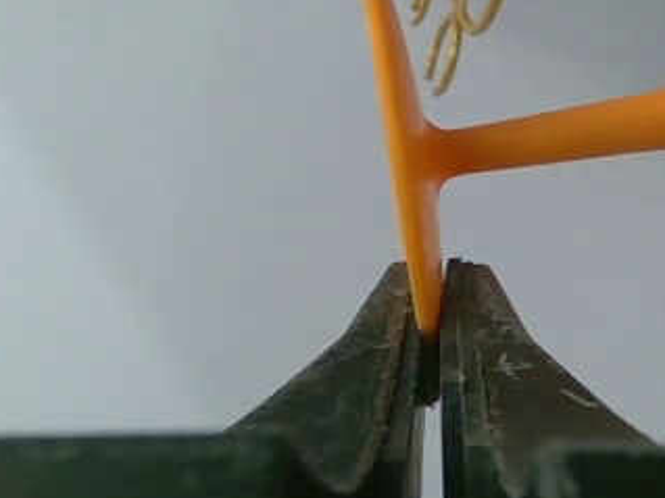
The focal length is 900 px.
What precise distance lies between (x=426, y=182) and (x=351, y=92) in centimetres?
60.7

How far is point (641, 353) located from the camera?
28.46 inches

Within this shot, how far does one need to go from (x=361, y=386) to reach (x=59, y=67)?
26.01 inches

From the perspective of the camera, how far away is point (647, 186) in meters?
0.742

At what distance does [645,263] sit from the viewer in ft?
2.404

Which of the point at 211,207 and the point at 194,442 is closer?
the point at 194,442

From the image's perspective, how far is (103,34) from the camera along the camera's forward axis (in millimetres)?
708

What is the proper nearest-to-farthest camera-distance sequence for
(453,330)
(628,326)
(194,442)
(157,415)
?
(194,442) → (453,330) → (157,415) → (628,326)

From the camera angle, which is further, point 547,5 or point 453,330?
point 547,5

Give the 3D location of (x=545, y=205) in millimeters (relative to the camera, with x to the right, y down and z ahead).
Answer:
(177, -36, 729)

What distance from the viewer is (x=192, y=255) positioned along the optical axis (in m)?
0.696

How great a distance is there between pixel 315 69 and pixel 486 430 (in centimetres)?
66.2

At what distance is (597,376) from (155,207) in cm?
37.2

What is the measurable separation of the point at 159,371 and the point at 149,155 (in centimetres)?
16.1

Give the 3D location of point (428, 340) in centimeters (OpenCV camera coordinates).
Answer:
(1.2, 1.1, 11.2)

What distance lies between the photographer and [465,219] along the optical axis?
720 mm

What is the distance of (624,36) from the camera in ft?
2.482

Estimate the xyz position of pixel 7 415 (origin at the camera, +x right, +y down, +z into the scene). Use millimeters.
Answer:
(-222, 114, 671)

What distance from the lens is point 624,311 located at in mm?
725

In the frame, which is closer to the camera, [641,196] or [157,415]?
[157,415]

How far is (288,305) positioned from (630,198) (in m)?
0.299

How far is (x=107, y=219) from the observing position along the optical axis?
693 mm

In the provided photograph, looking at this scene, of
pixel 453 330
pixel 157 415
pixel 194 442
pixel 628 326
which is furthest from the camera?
pixel 628 326
